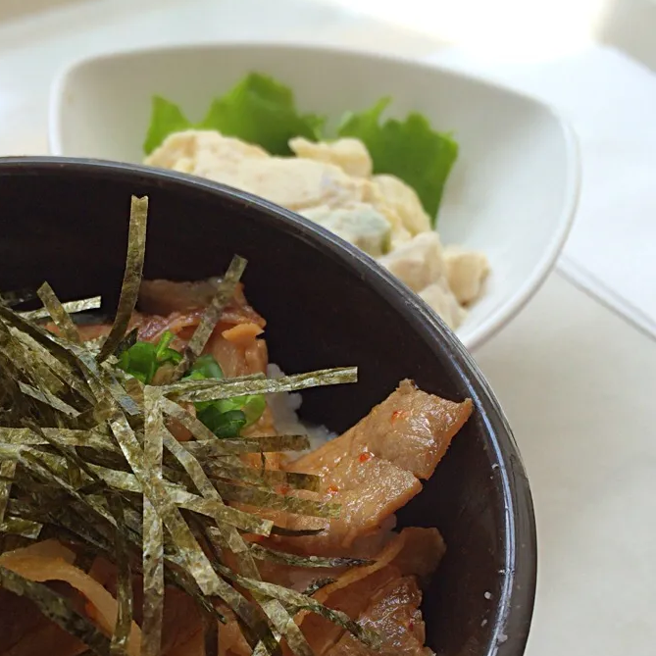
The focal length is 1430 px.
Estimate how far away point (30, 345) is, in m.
0.23
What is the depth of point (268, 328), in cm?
26.0
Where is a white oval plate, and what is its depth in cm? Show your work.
Location: (331, 82)
Edges: (69, 67), (575, 200)
Span in pixels = √((575 − 69)² + (200 − 67)²) = 523 px
True span ≈ 13.4 cm
Distance from the camera = focal length × true span ÷ span in pixels = 1430 × 13.4 ÷ 523 = 36.6 cm
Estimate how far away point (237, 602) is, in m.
0.21
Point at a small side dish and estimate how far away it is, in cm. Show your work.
Location: (331, 178)
Edges: (155, 96), (487, 261)
Span in pixels = √((487 − 155)² + (261 − 96)²) = 371 px
True span ≈ 9.1 cm
Distance from the camera = focal length × true span ÷ span in pixels = 1430 × 9.1 ÷ 371 = 35.1 cm
